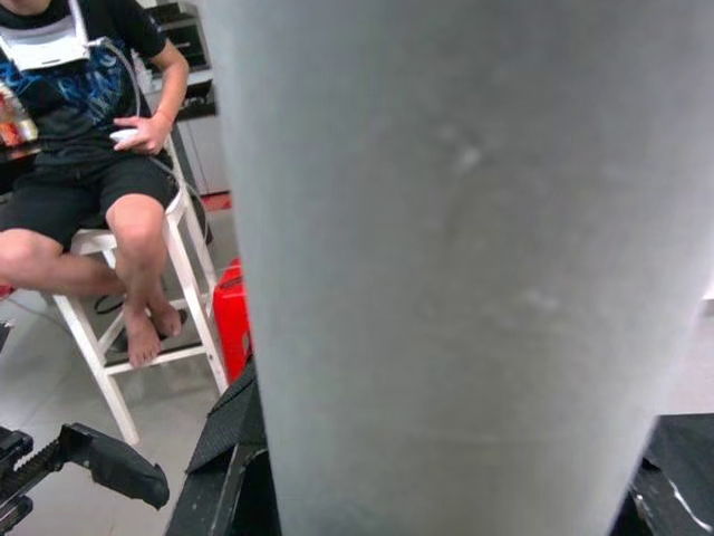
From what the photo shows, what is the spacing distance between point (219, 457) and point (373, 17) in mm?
60

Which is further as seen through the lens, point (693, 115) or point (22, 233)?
point (22, 233)

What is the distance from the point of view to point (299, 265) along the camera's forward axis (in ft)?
0.160

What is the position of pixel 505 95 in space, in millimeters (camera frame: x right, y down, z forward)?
(13, -14, 38)

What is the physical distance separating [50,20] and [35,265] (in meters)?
0.561

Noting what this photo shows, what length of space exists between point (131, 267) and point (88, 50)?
0.530m

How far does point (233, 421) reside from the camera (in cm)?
6.9

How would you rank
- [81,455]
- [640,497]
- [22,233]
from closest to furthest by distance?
[640,497]
[81,455]
[22,233]

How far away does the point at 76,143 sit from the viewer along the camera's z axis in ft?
3.611

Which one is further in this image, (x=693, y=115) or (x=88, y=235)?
(x=88, y=235)

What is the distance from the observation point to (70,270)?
3.410 feet

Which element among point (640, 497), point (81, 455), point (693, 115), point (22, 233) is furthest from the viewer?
point (22, 233)

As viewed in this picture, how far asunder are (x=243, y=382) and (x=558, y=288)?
58 mm

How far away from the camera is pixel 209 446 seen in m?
0.067

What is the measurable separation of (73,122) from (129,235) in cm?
34.6

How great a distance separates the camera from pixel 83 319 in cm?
112.0

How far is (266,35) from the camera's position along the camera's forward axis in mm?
41

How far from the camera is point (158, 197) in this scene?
109.5 cm

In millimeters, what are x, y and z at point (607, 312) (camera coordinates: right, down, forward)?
(25, 5, 45)

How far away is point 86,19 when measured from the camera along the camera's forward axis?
103.5cm

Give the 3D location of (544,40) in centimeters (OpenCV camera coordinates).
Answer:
(1.5, -1.8, 3.6)

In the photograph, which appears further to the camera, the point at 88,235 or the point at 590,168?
the point at 88,235
